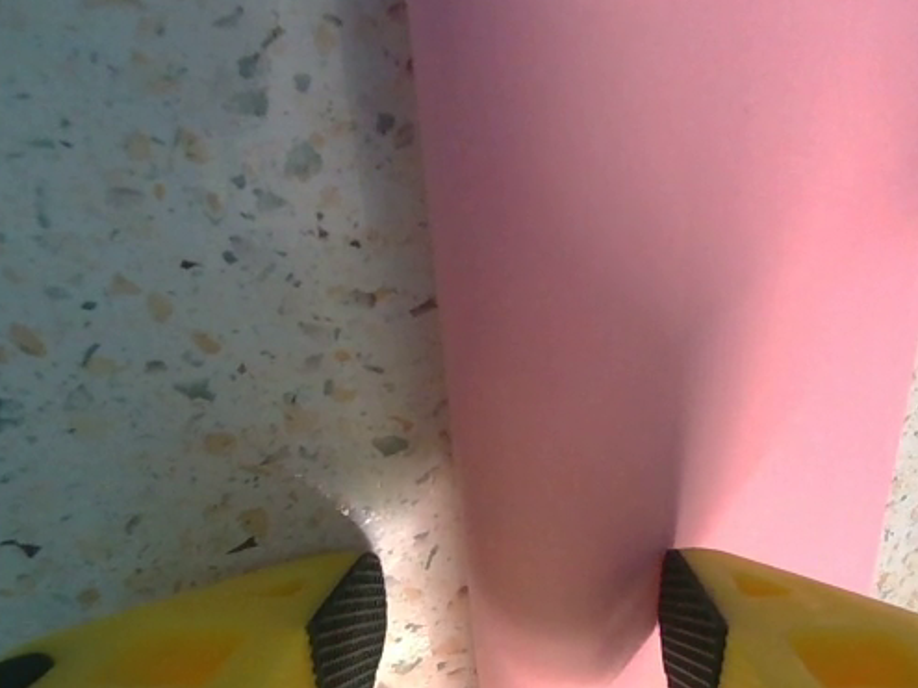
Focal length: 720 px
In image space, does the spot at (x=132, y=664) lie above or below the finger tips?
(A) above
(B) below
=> B
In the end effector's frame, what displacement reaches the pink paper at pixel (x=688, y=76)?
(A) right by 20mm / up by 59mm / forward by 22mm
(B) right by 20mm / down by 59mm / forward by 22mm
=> A
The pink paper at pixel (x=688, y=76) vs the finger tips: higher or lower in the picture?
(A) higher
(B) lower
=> A
